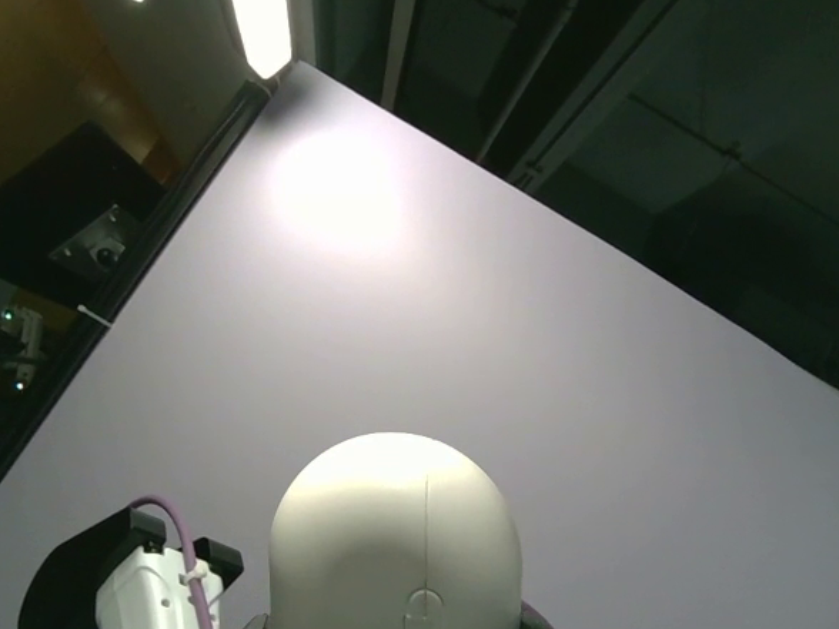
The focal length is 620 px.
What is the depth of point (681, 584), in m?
0.723
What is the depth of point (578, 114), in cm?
281.4
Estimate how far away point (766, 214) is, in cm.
298.5
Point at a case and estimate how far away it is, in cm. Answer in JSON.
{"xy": [398, 537], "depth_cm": 8.3}
